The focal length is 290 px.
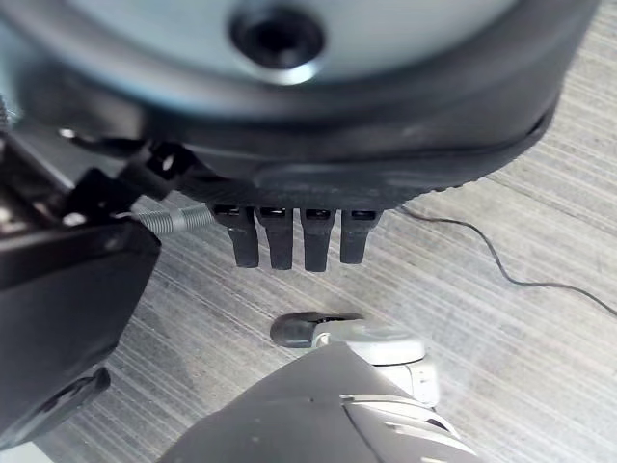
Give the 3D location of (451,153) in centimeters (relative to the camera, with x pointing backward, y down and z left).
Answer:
(-6.6, -2.0, -3.2)

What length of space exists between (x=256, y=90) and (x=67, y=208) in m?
0.047

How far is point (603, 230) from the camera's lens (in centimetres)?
51.9

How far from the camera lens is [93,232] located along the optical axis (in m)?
0.065

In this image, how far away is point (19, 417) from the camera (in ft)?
0.220

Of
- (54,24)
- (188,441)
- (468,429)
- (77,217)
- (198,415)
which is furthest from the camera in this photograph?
(198,415)

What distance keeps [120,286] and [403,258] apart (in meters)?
0.542

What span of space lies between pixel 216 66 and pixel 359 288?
552 mm

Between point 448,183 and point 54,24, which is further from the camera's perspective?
point 448,183

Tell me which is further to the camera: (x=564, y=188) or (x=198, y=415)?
(x=198, y=415)

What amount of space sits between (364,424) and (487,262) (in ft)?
1.806

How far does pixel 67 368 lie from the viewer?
0.074m

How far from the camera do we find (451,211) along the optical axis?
56.0 cm

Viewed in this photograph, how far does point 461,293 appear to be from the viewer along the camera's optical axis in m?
0.544

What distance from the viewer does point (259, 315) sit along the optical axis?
1.959 feet

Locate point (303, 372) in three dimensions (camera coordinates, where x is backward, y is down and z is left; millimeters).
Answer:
(-133, 59, 2)

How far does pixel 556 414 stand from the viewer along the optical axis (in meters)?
0.502

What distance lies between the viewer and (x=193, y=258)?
63.5 cm

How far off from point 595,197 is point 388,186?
26.67 inches

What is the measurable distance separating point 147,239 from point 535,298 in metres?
0.641

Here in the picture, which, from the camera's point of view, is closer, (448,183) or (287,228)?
(448,183)

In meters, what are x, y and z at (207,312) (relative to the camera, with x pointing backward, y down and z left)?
(-0.615, 0.148, 0.212)

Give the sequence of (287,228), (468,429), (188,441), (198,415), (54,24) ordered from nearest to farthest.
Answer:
(54,24), (188,441), (287,228), (468,429), (198,415)
